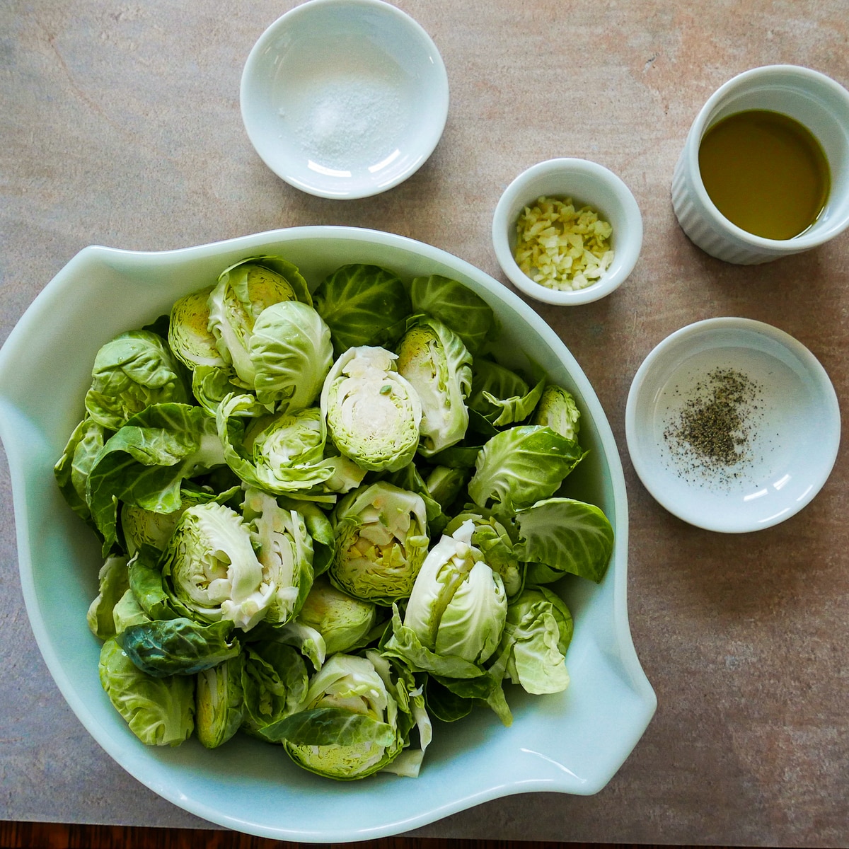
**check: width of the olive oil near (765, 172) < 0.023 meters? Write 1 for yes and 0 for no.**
0

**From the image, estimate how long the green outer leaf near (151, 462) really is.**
About 0.050 meters.

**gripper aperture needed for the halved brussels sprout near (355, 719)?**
About 0.041 meters.

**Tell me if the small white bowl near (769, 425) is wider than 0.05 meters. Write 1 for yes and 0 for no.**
1

